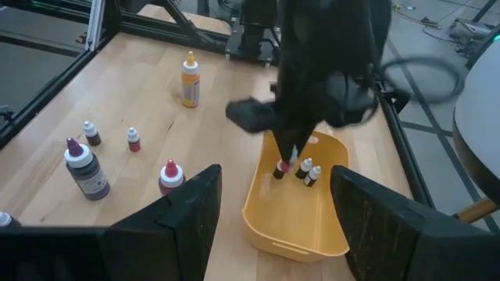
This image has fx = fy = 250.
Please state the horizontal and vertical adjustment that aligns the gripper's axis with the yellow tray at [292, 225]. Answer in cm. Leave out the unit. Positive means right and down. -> 5.8, 21.1
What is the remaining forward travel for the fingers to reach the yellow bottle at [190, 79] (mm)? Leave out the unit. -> 393
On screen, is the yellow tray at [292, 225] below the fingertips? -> yes
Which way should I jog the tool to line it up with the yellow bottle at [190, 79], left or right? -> left
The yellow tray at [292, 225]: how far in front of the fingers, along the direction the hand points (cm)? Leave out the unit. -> 22.8
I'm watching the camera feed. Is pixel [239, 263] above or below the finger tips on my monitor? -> below
